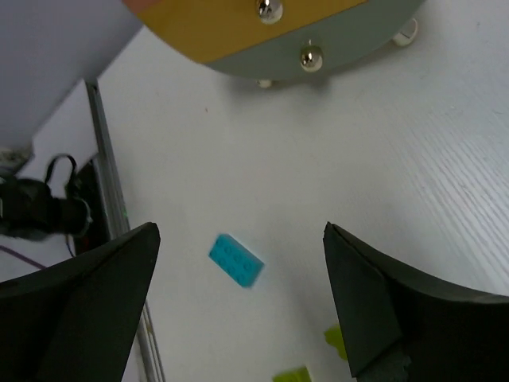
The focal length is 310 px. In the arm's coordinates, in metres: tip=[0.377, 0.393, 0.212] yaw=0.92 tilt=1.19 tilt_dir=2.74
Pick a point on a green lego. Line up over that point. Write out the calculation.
Green lego: pixel (332, 334)
Spot straight below the gripper: (348, 250)
Gap right in the image: about -0.014 m
Gap up in the image: about -0.076 m
Image right, in the arm's axes = (cos(yaw), sin(yaw)) = (cos(0.92), sin(0.92)) = (0.606, 0.796)
Image up, in the arm's axes = (-sin(yaw), cos(yaw)) = (-0.796, 0.606)
Move = gap right * image right + gap up * image up = -0.014 * (0.606, 0.796) + (-0.076) * (-0.796, 0.606) = (0.052, -0.057) m
Goal = tip + move = (0.377, 0.393) + (0.052, -0.057) = (0.429, 0.336) m
Distance to move = sqrt(0.052^2 + (-0.057)^2) = 0.077 m
Lined up before moving (within 0.02 m)? 0.077 >= 0.02, so no
